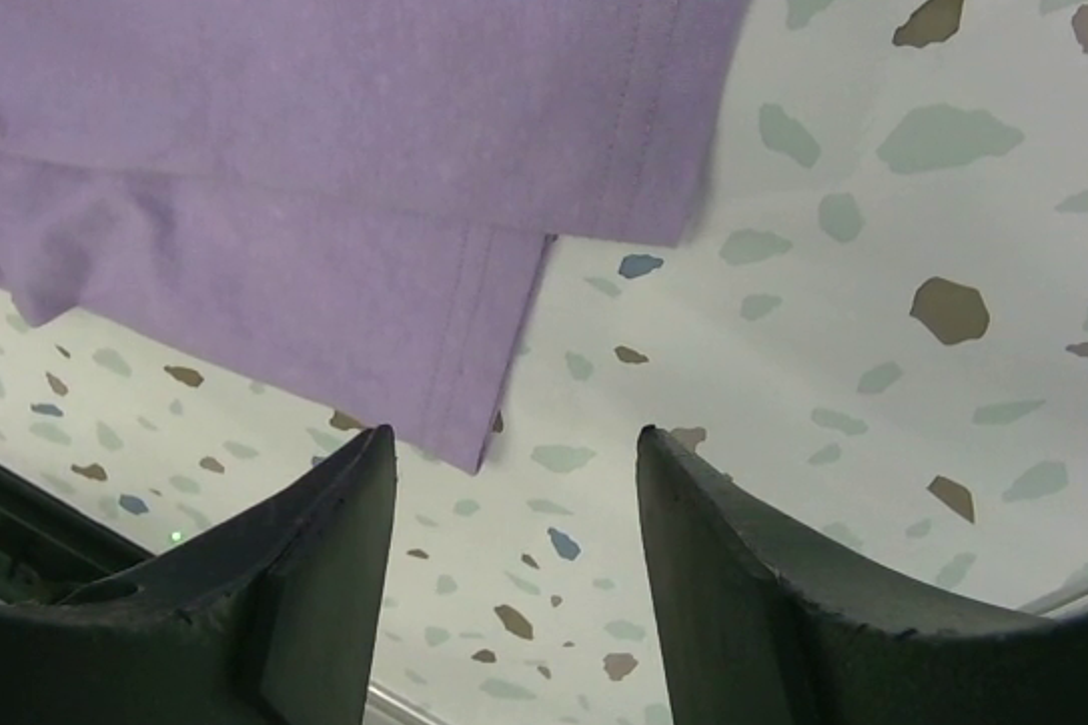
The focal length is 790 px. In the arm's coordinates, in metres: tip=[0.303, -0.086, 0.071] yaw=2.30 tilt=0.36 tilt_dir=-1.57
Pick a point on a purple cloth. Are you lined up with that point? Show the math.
Purple cloth: at (239, 107)
Spot straight below the gripper: (585, 273)
Offset right in the picture ≈ -0.092 m
Offset up in the picture ≈ 0.034 m
Picture right, in the arm's axes = (cos(yaw), sin(yaw)) = (cos(2.30), sin(2.30)) = (-0.666, 0.746)
Picture up, in the arm's axes = (-sin(yaw), cos(yaw)) = (-0.746, -0.666)
Move = offset right × picture right + offset up × picture up = -0.092 × (-0.666, 0.746) + 0.034 × (-0.746, -0.666) = (0.036, -0.091) m
Goal = tip + move = (0.303, -0.086) + (0.036, -0.091) = (0.339, -0.177) m
Length of the move = √(0.036² + (-0.091)²) = 0.098 m
Lined up (within 0.02 m)? 0.098 ≥ 0.02, so no
